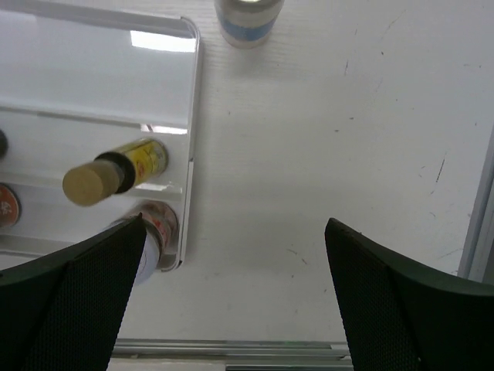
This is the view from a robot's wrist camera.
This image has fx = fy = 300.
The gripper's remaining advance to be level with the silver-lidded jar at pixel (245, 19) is 6.2 inches.
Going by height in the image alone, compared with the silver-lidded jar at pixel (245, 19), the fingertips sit lower.
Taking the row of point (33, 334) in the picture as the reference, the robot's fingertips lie above it.
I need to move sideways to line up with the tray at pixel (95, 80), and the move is 6.4 inches to the left.
